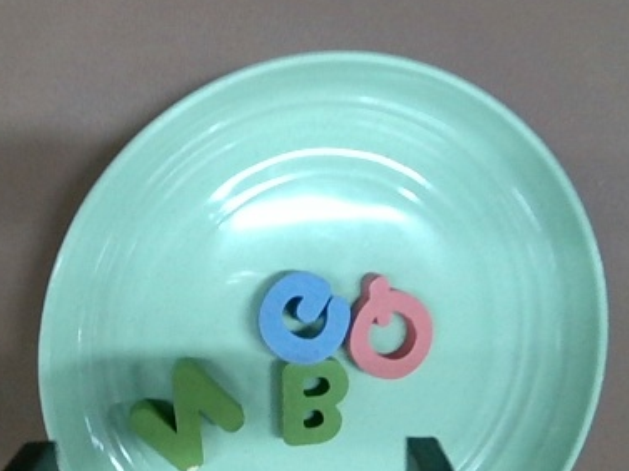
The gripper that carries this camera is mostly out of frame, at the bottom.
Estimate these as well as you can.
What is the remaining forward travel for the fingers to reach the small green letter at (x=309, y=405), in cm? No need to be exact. 6 cm.
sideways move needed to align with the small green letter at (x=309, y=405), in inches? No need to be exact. 1 in to the right.
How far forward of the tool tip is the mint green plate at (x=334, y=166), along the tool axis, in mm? 70 mm.
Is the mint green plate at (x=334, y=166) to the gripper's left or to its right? Right.
